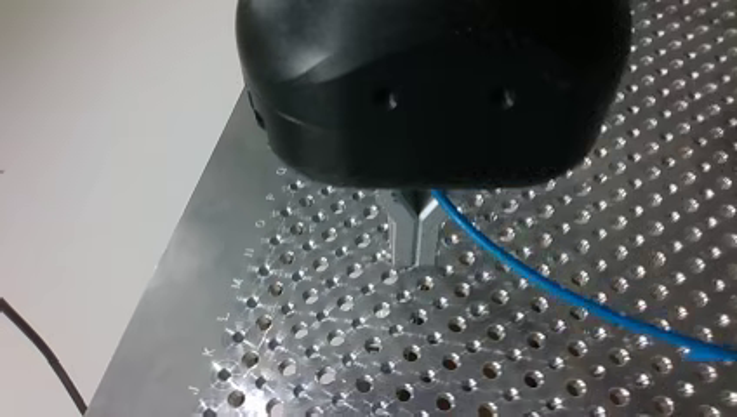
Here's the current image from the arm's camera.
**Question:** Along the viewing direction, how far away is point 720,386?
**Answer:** ~25.4 cm

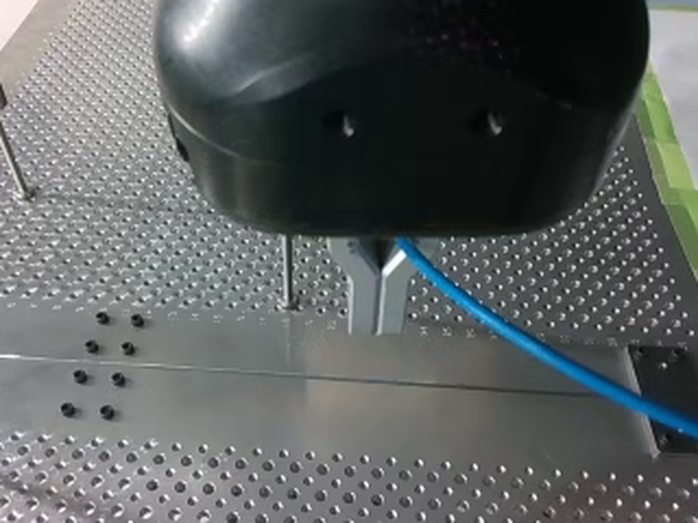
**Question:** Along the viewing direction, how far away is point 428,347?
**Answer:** ~56.5 cm

